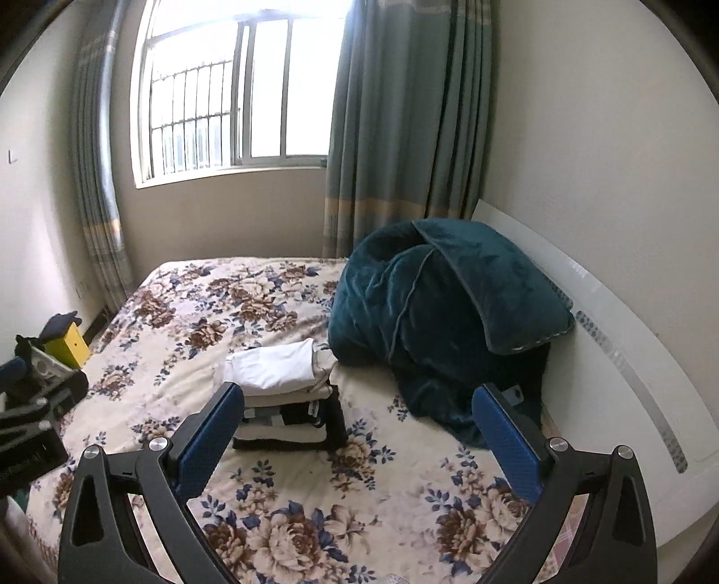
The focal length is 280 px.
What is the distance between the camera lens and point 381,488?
2.127 feet

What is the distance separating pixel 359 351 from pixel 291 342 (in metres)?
0.263

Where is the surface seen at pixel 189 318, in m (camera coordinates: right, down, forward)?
(-0.761, 0.076, 1.073)

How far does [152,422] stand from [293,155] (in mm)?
2192

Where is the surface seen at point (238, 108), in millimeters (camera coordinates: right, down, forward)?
(-1023, -1625, 1751)

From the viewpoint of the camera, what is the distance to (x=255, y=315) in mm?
1136

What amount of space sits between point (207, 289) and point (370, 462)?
1.108m

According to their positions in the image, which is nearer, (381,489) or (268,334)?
(381,489)

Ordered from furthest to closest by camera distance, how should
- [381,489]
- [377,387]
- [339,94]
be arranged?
[339,94] > [377,387] > [381,489]

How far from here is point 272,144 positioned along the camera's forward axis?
202.1 centimetres

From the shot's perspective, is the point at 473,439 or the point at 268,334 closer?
the point at 473,439

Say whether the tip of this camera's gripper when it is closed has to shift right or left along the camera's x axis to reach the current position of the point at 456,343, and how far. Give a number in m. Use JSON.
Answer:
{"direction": "right", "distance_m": 0.314}

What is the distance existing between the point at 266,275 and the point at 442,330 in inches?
37.31

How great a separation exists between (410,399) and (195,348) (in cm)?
82.0

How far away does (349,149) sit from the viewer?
6.269 ft

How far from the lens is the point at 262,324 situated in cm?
109.4

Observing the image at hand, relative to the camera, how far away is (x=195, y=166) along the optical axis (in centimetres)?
198.6

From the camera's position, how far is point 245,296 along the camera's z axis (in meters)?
1.240

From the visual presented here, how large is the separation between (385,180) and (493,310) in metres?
1.623

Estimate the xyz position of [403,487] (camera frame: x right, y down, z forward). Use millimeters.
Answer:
(121, 524, 654)

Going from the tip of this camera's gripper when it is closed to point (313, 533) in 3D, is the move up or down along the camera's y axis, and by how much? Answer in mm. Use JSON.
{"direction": "down", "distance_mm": 560}

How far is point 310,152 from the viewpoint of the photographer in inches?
83.51

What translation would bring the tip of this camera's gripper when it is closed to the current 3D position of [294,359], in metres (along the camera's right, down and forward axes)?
(-0.183, 0.122, 0.612)

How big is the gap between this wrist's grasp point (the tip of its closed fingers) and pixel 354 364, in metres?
0.919

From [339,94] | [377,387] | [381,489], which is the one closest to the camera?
[381,489]

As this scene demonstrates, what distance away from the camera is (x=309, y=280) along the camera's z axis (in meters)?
1.399

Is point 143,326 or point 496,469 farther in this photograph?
point 143,326
